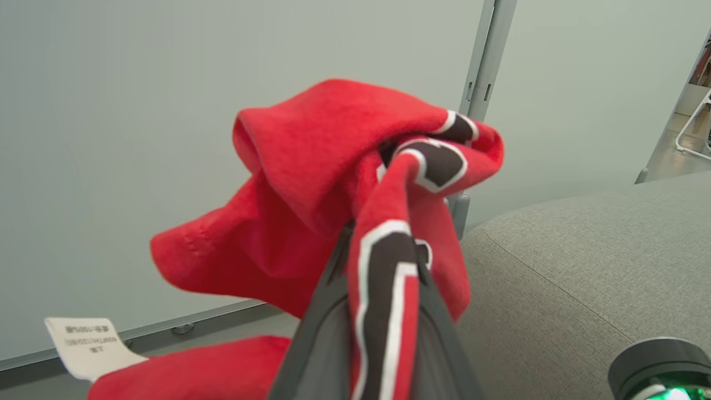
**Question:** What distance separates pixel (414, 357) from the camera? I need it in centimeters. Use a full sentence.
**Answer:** Pixel (414, 357) sits 6cm from the camera.

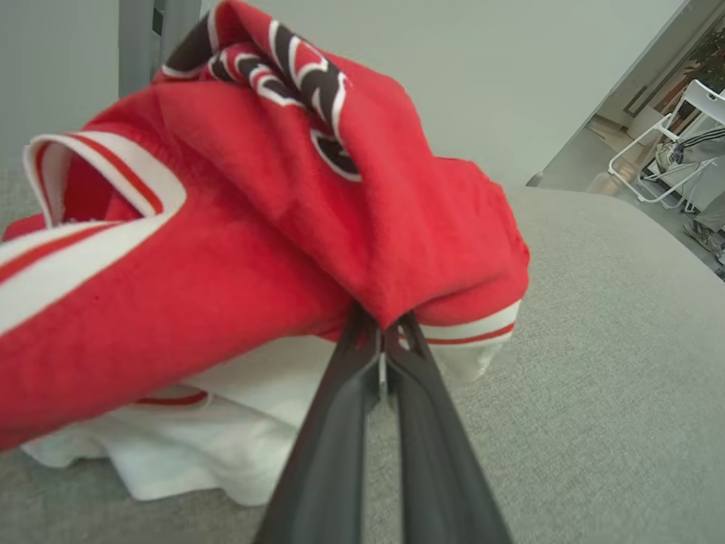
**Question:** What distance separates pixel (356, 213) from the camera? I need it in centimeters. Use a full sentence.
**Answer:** Pixel (356, 213) sits 9cm from the camera.

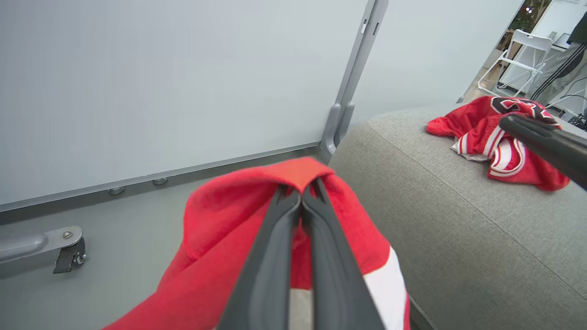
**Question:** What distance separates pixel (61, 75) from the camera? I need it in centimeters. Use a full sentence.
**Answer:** Pixel (61, 75) sits 36cm from the camera.

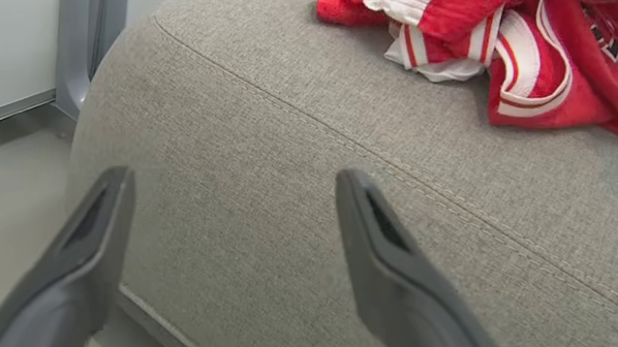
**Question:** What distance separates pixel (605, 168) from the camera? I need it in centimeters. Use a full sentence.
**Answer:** Pixel (605, 168) sits 33cm from the camera.

